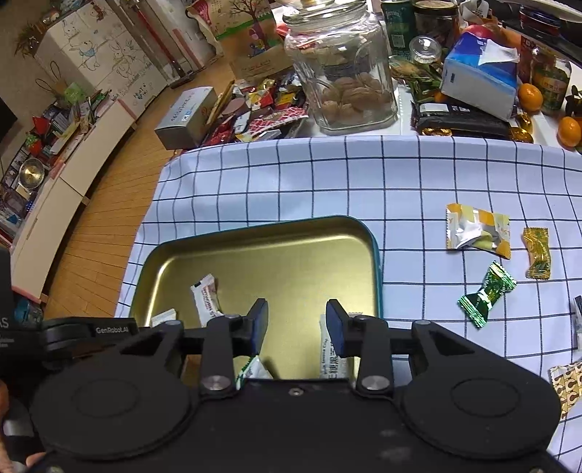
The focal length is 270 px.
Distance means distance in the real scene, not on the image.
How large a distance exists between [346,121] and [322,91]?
0.191 ft

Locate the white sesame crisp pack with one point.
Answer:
[330, 358]

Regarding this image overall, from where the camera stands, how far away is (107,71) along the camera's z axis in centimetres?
142.8

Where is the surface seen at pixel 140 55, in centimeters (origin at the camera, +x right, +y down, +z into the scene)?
(-136.7, -160.4, 166.0)

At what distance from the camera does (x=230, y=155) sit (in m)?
0.336

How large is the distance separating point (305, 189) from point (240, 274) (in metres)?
0.124

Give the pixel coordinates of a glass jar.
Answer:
(342, 69)

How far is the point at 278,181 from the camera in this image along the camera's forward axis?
1.056 feet

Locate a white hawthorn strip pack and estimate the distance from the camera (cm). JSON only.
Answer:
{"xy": [206, 298], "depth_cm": 29.0}

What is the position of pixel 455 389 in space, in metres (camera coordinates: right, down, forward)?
(0.037, 0.035, 0.048)

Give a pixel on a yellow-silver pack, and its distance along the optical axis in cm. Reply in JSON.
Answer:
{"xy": [477, 231], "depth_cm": 21.7}

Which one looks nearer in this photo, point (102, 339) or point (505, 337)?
point (102, 339)

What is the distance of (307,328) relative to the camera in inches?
9.84

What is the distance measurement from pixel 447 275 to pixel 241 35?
0.538m

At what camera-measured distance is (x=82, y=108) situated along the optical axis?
127.9cm

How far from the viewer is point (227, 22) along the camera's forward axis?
0.394 metres

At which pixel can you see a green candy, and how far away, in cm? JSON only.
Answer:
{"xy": [487, 295], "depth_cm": 19.1}

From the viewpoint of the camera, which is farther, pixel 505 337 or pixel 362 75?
pixel 362 75

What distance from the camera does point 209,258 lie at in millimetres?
335

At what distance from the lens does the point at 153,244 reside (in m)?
0.389

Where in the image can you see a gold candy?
(537, 253)

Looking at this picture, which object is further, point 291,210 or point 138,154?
point 138,154

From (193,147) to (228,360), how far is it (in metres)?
0.464
